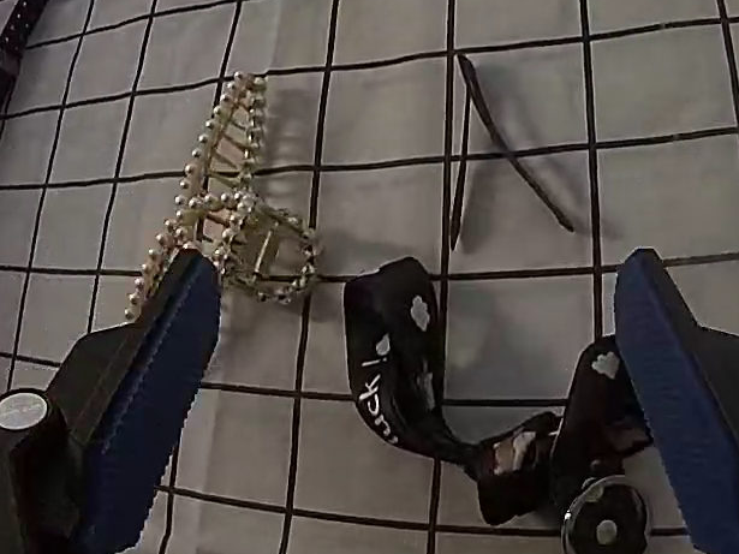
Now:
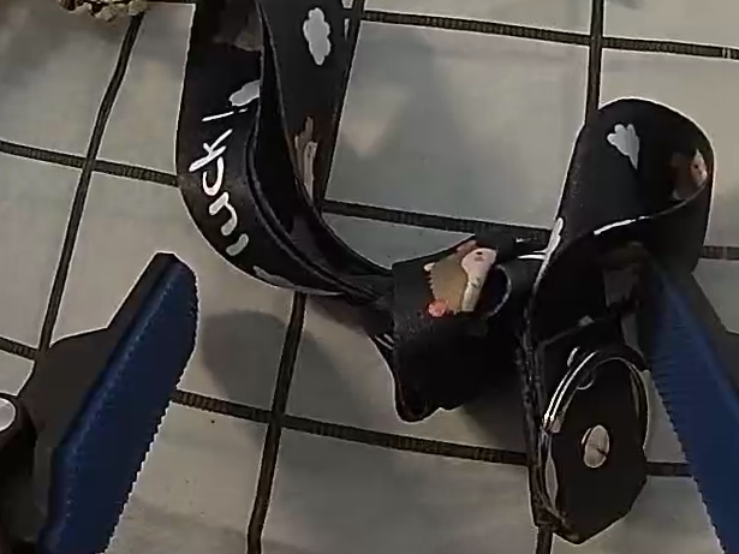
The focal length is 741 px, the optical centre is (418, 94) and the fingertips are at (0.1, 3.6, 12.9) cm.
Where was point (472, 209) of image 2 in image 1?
[531, 393]
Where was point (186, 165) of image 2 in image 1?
[357, 394]
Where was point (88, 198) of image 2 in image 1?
[301, 417]
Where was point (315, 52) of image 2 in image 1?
[420, 324]
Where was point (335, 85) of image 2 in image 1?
[438, 332]
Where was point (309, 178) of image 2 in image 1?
[430, 394]
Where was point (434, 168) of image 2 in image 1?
[507, 370]
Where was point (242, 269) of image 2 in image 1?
[401, 449]
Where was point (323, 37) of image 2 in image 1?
[424, 313]
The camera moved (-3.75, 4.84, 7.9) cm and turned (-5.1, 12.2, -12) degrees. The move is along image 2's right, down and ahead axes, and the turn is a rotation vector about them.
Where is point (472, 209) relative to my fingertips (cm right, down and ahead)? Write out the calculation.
In image 1: (531, 393)
Lens distortion: large, but it mostly cancels out here
Corrected for the turn = (531, 393) rotated by (5.1, -12.2, 12) degrees = (317, 319)
Parallax in x = 317 - 472 = -155 px
Pixels from centre = 317 - 418 = -101 px
Depth = (focal length × move right - pixels from centre × move ahead) / parallax = (741 × (-3.75) - (-101) × 7.9) / (-155) = (-2778.75 - (-797.9)) / (-155) = -1980.85 / (-155) = 12.8 cm
Right of the camera = (x - centre x) × depth / focal length = (472 - 418) × 12.8 / 741 = 0.9 cm
Down from the camera = (y - centre y) × depth / focal length = (209 - 94) × 12.8 / 741 = 2.0 cm
From the fingertips = (right, down, depth) - fingertips = (0.9, 2.0, 12.8) - (0.1, 3.6, 12.9) = (0.8, -1.6, -0.1) cm
Between the fingers? maybe
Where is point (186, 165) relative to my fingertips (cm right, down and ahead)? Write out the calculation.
In image 1: (357, 394)
Lens distortion: too large to triangulate
Depth ≈ 12.2 cm
Right of the camera ≈ -4.0 cm
Down from the camera ≈ 1.2 cm
From the fingertips = (right, down, depth) - fingertips = (-4.0, 1.2, 12.2) - (0.1, 3.6, 12.9) = (-4.1, -2.4, -0.7) cm
Between the fingers? no
